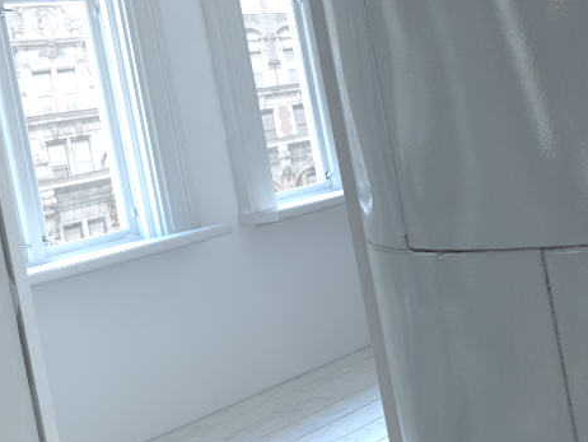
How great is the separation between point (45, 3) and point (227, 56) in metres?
0.83

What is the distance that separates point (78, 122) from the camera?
4371mm

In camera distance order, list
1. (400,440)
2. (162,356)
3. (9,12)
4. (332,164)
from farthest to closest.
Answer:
(332,164) → (162,356) → (9,12) → (400,440)

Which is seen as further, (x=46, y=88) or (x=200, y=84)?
(x=200, y=84)

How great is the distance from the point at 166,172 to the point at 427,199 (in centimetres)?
374

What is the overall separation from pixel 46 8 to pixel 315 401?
1.84 metres

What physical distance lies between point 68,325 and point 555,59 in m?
3.65

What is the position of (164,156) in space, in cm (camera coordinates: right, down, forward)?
(-51, -26, 448)

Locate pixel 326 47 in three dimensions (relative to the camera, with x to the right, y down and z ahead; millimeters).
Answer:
(45, -241, 1561)

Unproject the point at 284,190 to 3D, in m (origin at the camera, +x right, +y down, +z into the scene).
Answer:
(-0.04, -0.14, 5.17)

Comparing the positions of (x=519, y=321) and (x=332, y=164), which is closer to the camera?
(x=519, y=321)

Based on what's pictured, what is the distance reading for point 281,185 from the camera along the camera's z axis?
5165mm

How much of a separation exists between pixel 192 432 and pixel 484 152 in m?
3.79

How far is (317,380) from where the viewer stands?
4.86 metres

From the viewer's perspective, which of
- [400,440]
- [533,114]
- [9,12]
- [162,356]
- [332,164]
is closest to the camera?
[533,114]

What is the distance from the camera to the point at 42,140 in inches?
167

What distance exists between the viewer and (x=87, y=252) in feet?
14.1

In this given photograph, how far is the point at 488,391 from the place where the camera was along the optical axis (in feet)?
2.56

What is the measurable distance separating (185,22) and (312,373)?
1.62 m

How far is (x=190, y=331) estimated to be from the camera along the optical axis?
4.59m

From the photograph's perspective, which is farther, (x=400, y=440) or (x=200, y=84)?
(x=200, y=84)

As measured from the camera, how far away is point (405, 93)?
0.79 meters

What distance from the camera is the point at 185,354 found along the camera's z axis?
4562mm
